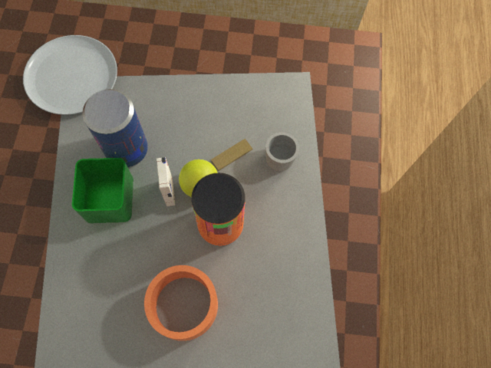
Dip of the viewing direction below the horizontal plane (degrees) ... 69
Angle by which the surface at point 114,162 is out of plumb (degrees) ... 1
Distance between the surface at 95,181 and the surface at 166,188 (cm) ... 14.2
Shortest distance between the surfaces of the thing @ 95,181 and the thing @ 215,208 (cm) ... 9.7
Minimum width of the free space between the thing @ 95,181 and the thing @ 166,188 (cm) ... 4.6
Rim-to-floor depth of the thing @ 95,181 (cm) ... 5.6
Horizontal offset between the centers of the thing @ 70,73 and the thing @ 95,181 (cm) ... 21.9
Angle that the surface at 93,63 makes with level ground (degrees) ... 0
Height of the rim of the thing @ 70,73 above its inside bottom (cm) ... 1.0
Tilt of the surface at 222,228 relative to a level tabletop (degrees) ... 90
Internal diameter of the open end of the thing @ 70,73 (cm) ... 14.4
